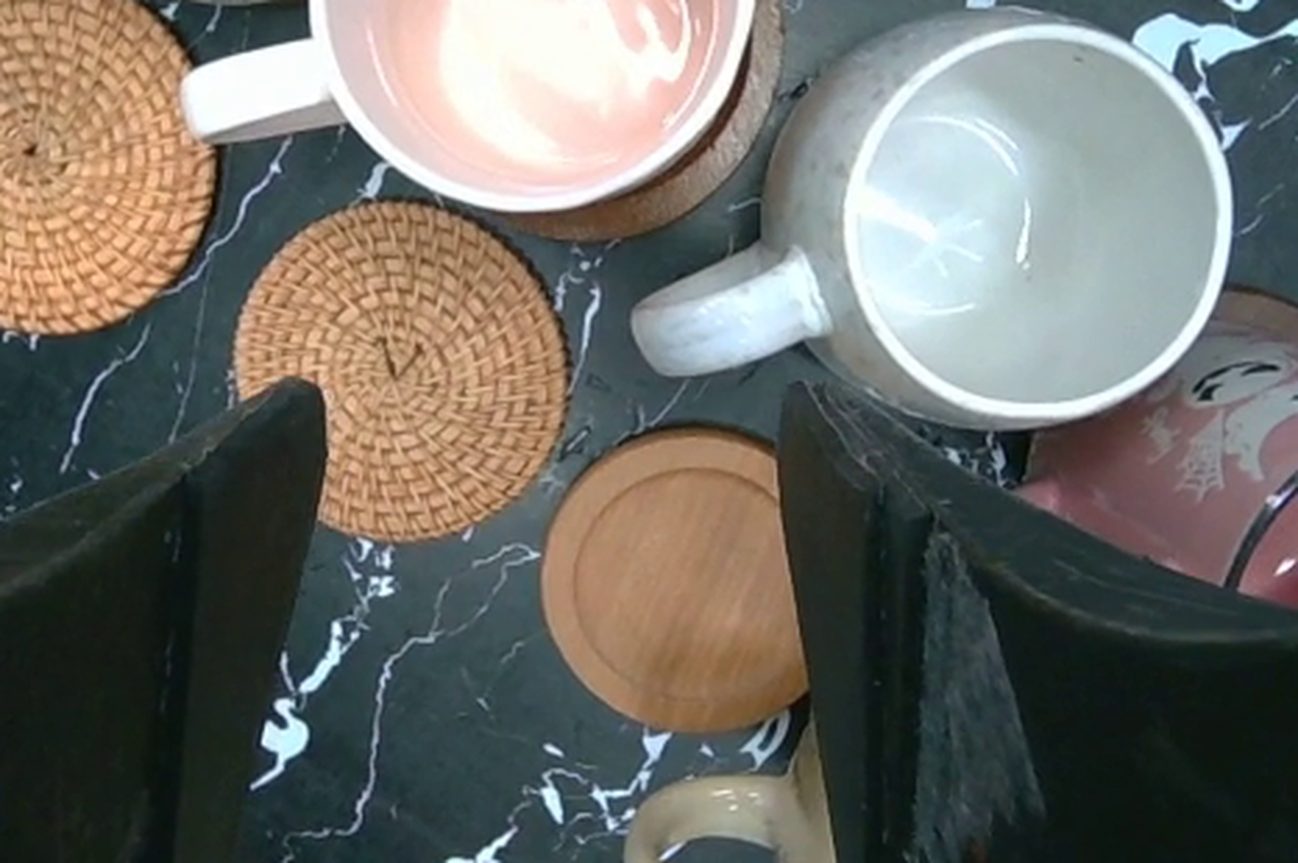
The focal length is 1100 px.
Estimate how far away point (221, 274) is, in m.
0.323
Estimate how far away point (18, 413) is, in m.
0.331
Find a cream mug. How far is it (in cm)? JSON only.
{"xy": [992, 243], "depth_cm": 29.3}
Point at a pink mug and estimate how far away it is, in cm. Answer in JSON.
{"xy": [1296, 471], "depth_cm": 18.5}
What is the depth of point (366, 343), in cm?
31.6
